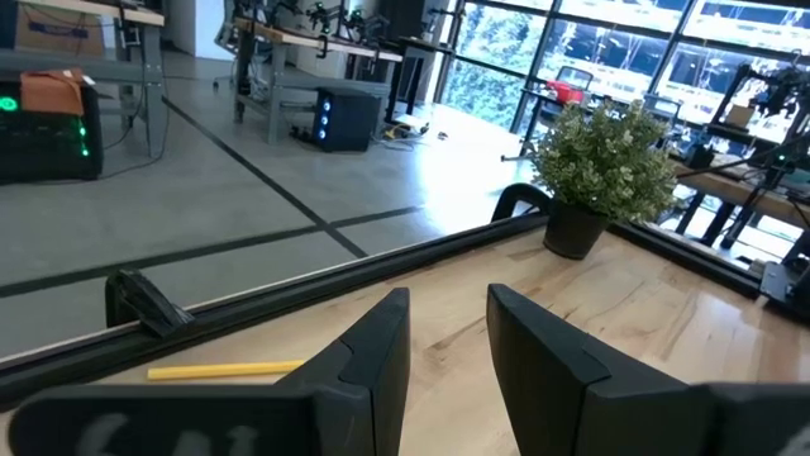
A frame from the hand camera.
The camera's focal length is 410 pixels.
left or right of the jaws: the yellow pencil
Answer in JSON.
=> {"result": "left"}
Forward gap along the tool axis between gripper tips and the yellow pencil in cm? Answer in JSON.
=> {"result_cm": 12.5}
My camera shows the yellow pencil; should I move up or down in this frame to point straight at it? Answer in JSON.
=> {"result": "down"}
